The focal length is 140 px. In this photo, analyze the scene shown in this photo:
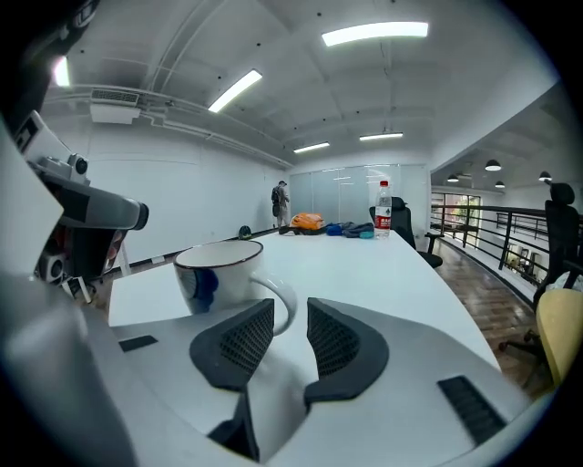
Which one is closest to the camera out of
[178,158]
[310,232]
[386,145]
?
[310,232]

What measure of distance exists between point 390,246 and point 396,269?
6.96 inches

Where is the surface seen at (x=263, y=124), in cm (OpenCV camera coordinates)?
(-84.2, -348.9, 383.9)

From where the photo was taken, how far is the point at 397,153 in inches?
141.19

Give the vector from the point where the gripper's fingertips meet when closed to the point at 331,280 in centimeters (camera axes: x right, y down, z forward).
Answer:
(8.8, 4.4, 14.8)

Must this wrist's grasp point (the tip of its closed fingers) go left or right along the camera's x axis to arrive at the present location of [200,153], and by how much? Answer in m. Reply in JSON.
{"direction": "left", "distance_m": 2.326}

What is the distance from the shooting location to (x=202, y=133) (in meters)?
2.576

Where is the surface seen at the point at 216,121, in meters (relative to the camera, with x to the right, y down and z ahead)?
(-1.890, -2.820, 2.769)

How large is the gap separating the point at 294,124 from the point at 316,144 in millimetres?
1060

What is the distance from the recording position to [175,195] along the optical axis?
2.623 meters

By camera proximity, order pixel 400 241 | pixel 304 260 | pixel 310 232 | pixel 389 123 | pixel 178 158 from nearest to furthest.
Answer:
1. pixel 304 260
2. pixel 400 241
3. pixel 310 232
4. pixel 178 158
5. pixel 389 123

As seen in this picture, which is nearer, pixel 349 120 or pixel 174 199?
pixel 174 199

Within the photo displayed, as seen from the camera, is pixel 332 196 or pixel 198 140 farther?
pixel 332 196

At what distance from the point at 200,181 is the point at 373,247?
3.959 metres

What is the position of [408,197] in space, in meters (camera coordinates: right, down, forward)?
(3.899, -1.086, 3.621)

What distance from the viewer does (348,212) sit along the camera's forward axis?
471.9 cm

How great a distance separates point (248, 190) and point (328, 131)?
137.98 inches

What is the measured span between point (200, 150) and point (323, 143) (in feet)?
11.770

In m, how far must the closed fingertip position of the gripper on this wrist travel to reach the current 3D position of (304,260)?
0.262

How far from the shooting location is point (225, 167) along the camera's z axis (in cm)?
363.9

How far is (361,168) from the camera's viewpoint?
14.113ft

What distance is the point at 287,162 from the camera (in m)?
5.204

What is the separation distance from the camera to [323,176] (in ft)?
16.426

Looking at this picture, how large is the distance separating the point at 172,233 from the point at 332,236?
3502mm

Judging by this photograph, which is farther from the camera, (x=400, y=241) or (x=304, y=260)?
(x=400, y=241)

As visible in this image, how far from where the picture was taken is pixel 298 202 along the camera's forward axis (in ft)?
18.517

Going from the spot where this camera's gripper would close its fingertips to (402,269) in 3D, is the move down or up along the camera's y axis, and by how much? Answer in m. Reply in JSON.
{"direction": "down", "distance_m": 0.033}
